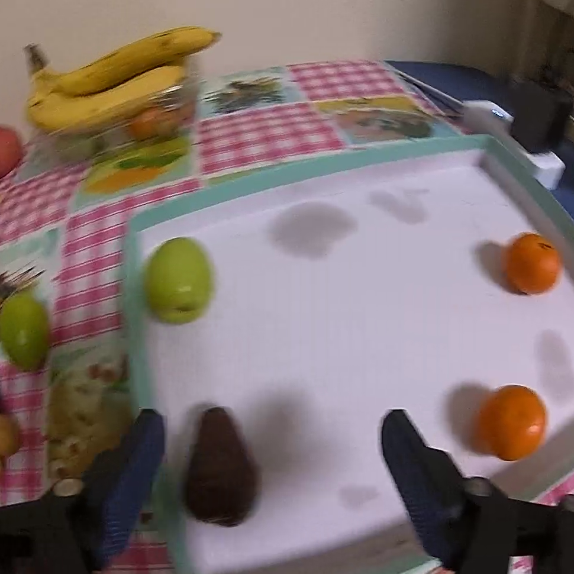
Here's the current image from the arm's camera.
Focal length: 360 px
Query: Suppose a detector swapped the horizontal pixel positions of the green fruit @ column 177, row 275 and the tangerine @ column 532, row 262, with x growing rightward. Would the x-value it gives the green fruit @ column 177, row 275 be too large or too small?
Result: too large
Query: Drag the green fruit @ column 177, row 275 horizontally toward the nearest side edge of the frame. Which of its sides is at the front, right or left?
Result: left
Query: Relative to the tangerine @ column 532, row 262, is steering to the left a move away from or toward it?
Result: away from
